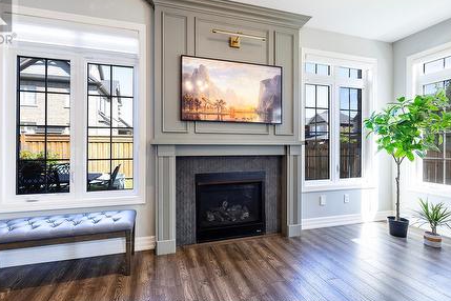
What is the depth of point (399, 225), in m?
3.182
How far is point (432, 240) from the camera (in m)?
2.853
